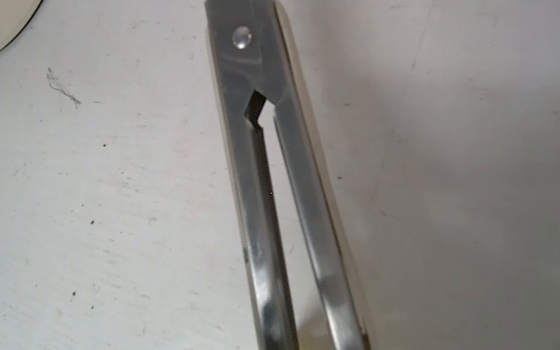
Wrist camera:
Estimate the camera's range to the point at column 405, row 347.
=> Estimated at 14.0 cm.
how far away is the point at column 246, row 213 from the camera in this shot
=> 10.3 cm.
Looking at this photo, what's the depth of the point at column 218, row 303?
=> Roughly 16.5 cm from the viewpoint.
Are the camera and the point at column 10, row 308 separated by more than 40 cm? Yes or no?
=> no
